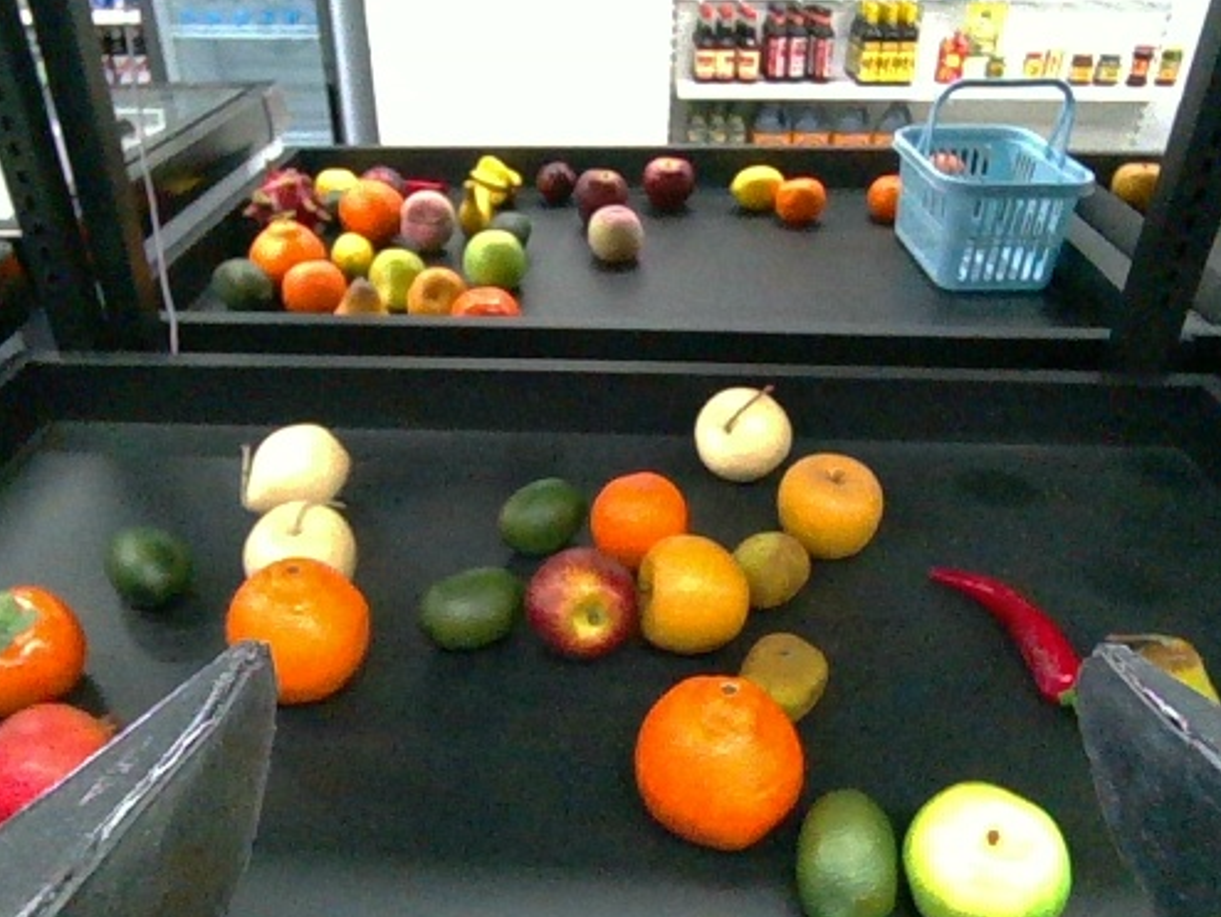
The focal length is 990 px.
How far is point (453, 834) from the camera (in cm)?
58.6
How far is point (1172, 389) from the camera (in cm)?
94.0
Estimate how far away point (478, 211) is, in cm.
143.5
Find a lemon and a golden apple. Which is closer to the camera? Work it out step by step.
Lemon: pixel (693, 589), depth ≈ 68.7 cm
Golden apple: pixel (831, 505), depth ≈ 78.5 cm
Comparison: 68.7 < 78.5
Answer: lemon
